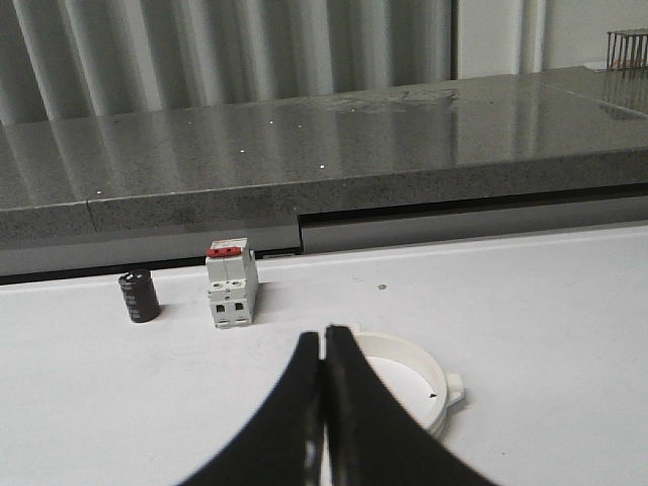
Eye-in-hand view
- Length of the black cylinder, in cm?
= 5
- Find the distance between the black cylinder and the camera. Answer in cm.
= 49
